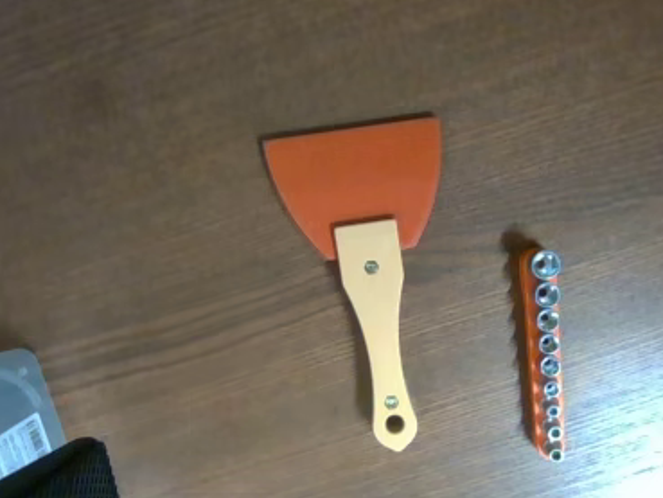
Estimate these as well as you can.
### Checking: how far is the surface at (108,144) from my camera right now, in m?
around 0.341 metres

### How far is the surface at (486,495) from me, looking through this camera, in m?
around 0.337 metres

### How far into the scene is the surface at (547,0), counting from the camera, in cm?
around 31.9 centimetres

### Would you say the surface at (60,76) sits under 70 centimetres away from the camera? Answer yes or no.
yes

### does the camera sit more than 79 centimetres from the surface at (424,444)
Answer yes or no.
no

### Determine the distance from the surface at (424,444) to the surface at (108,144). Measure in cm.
around 25.0 centimetres

